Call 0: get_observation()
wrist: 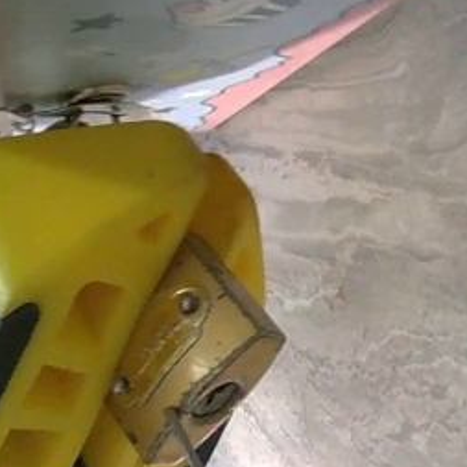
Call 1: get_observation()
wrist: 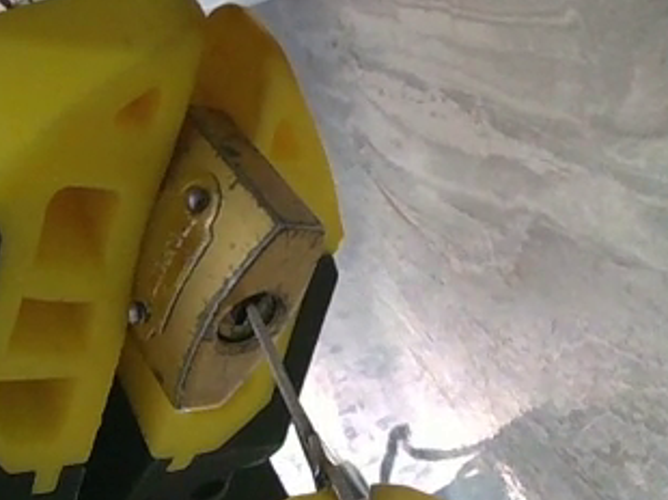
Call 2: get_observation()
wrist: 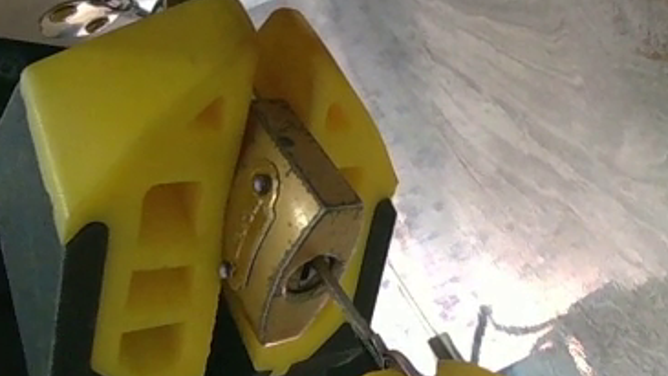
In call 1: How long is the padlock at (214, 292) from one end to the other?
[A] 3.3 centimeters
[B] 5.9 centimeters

[A]

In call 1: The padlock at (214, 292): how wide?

2.1 centimeters

